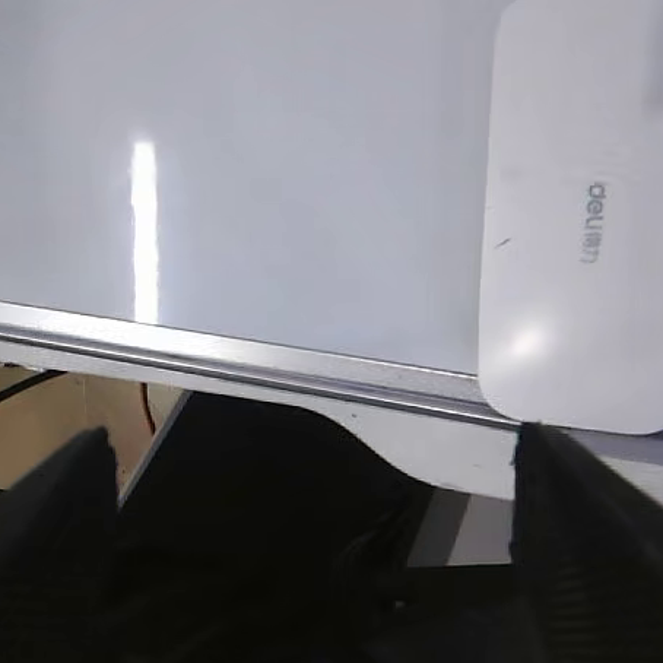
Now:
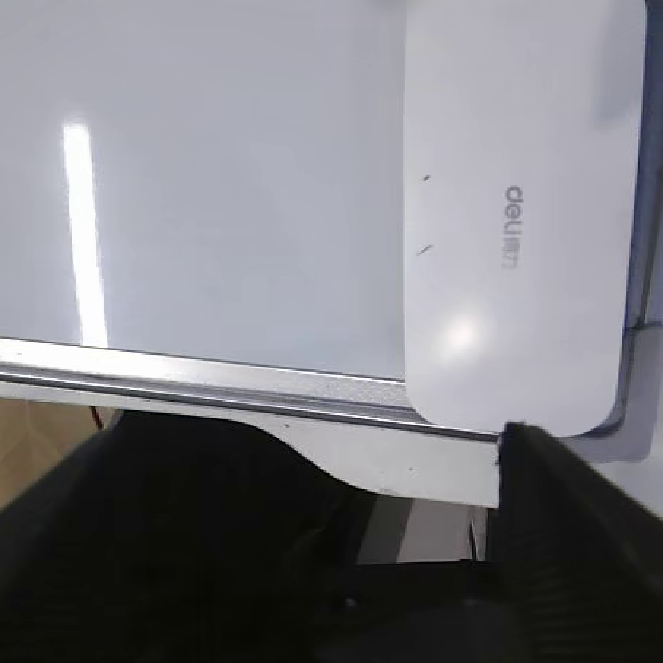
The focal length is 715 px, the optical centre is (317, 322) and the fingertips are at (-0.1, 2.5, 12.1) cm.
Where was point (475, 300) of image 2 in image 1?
[550, 297]
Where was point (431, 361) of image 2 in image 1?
[505, 357]
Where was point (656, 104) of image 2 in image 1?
out of view
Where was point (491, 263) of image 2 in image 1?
[569, 259]
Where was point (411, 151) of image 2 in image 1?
[495, 144]
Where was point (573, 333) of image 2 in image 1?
[649, 332]
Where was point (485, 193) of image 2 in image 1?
[567, 189]
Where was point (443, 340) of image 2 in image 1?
[515, 337]
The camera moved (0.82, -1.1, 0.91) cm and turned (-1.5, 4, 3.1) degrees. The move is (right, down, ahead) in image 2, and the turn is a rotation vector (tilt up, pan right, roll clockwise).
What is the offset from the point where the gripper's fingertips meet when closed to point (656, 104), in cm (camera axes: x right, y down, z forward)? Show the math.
Same point in image 1: out of view, so can't triangulate
Depth by eye ≈ 21.6 cm
Right of the camera ≈ 10.1 cm
Down from the camera ≈ -6.5 cm
Offset = (right, down, depth) - fingertips = (10.1, -6.5, 21.6) - (-0.1, 2.5, 12.1) = (10.2, -9.0, 9.5) cm
Would the fingertips close on that exact spot? no
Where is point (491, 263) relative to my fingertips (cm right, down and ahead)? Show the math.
Same point in image 1: (569, 259)
Lens distortion: small
With the camera's turn undone = (569, 259) rotated by (1.5, -4, -3.1) degrees = (511, 230)
Shift in y = 230 - 263 = -33 px
Pixels from centre = 230 - 322 = -92 px
Depth = (focal length · move down - pixels from centre · move ahead) / shift = (715 · (-1.1) - (-92) · 0.91) / (-33) = (-786.5 - (-83.72)) / (-33) = -702.78 / (-33) = 21.3 cm
Right of the camera = (x - centre x) · depth / focal length = (491 - 317) · 21.3 / 715 = 5.2 cm
Down from the camera = (y - centre y) · depth / focal length = (263 - 322) · 21.3 / 715 = -1.8 cm
Offset = (right, down, depth) - fingertips = (5.2, -1.8, 21.3) - (-0.1, 2.5, 12.1) = (5.3, -4.3, 9.2) cm
Would the fingertips close on that exact spot? no
